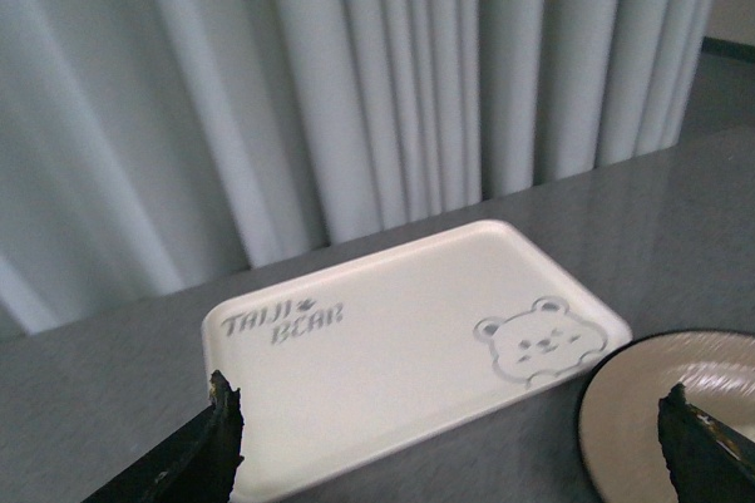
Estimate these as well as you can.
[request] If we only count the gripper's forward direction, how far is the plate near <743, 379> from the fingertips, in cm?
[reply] 21.7 centimeters.
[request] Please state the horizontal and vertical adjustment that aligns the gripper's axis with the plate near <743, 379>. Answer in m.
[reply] Right 0.248 meters / down 0.162 meters.
